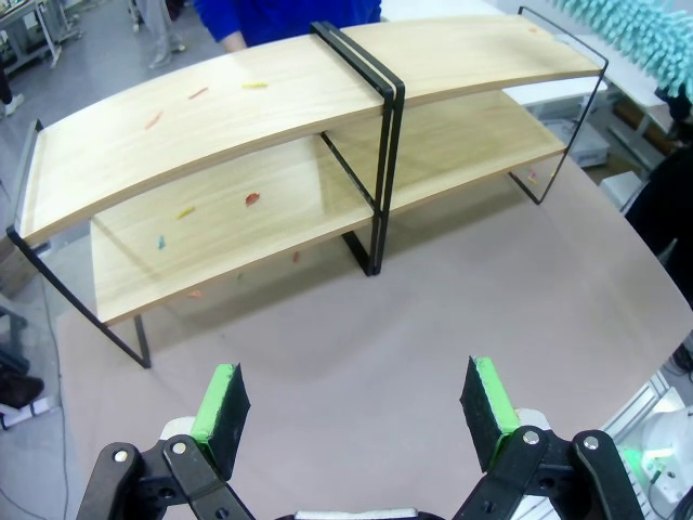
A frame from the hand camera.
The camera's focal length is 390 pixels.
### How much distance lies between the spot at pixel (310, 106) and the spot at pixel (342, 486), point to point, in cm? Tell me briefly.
Just about 48.5 cm.

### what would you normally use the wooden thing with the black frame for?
storing or displaying things

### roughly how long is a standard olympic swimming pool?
It's 50 meters long.

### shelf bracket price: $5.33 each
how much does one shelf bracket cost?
$5.33

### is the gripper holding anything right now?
No, its jaws are open and empty.

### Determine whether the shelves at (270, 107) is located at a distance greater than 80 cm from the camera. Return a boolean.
false

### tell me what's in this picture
A robot gripper with green-edged fingers faces two wooden shelf units with black metal frames on a table, with small colorful bits scattered around and people in the background.

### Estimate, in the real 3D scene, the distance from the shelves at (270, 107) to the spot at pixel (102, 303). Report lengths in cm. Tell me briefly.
They're about 33.3 cm apart.

